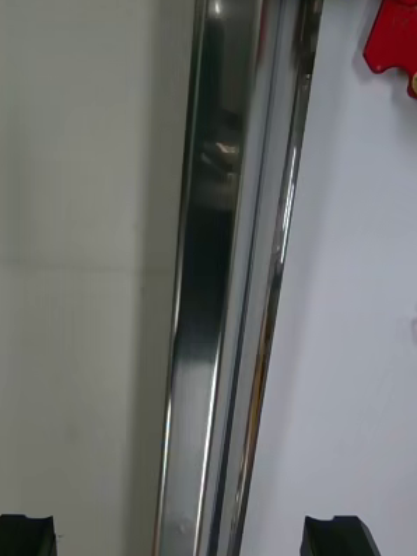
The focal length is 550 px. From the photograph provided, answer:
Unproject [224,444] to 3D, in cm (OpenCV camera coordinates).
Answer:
(0.4, 4.6, 15.5)

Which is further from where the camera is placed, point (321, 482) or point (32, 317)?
point (321, 482)

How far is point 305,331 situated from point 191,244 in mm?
51

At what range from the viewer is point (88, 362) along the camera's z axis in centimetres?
15.3

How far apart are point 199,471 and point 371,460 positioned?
0.059 m

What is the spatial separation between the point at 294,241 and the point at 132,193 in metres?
0.042

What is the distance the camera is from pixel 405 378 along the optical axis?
0.154 meters

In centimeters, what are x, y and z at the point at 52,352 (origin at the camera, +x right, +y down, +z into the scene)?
(-4.3, 2.1, 15.2)

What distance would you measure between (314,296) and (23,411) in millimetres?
89

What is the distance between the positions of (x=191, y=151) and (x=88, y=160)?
0.118ft

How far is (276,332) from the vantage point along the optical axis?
14.8 centimetres

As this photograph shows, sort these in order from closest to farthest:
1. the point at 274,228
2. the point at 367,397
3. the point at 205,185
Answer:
the point at 205,185
the point at 274,228
the point at 367,397

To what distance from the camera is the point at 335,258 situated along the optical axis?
0.140m

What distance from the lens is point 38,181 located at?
0.435 feet

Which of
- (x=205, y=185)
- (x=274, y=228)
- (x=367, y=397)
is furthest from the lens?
(x=367, y=397)

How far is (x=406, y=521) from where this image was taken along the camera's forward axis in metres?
0.174

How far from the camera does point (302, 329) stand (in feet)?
0.485

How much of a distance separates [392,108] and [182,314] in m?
0.067

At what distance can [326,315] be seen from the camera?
14.6 centimetres

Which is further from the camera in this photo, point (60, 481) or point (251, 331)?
point (60, 481)

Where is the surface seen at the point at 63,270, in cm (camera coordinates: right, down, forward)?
(-3.8, -0.2, 14.2)

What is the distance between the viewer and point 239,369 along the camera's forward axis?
14.9 cm
